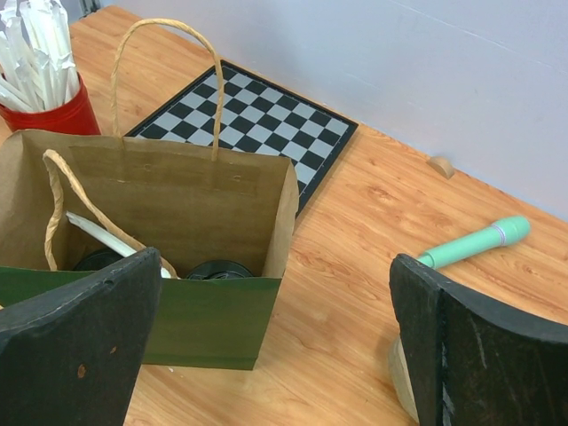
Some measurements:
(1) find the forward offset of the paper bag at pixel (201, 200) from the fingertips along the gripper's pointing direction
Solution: 15.7 cm
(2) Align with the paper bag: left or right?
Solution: left
